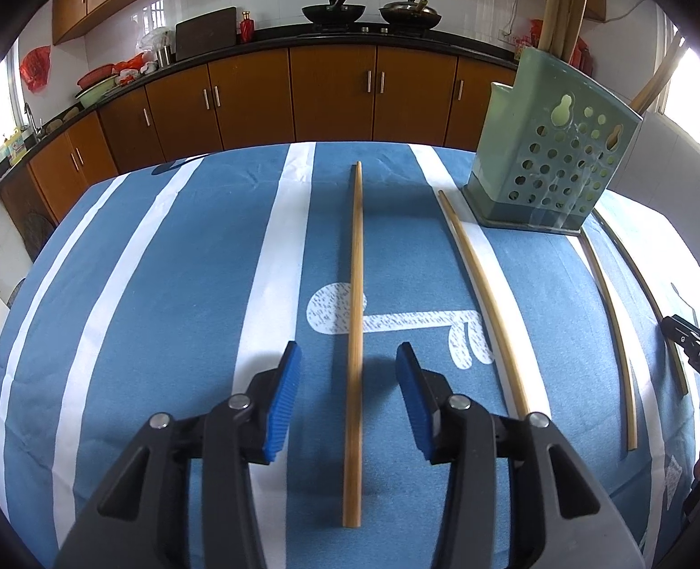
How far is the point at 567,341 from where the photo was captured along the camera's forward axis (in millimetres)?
128

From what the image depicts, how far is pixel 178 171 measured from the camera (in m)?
0.243

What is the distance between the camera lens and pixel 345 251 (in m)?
0.168

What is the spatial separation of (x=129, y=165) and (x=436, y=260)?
1.741m

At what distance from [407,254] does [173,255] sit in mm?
159

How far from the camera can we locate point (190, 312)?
136 mm

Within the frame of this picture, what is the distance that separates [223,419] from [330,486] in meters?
0.056

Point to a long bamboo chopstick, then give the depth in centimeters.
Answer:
(356, 269), 15.6 centimeters

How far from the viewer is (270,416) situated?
7.0 centimetres

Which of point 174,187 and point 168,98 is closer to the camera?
point 174,187

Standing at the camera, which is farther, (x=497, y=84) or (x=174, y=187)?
(x=174, y=187)

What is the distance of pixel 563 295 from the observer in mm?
150

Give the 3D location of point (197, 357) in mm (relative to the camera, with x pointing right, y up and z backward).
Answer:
(-76, -37, -120)

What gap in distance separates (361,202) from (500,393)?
0.156 metres

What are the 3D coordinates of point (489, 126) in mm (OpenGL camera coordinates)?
(103, 116, -160)

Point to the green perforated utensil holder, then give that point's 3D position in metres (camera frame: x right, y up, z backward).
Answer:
(553, 171), at (0.147, 0.082, -0.147)

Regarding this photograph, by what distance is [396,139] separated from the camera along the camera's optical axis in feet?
3.907

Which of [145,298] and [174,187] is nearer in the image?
[145,298]

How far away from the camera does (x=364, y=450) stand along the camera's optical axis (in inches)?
3.87
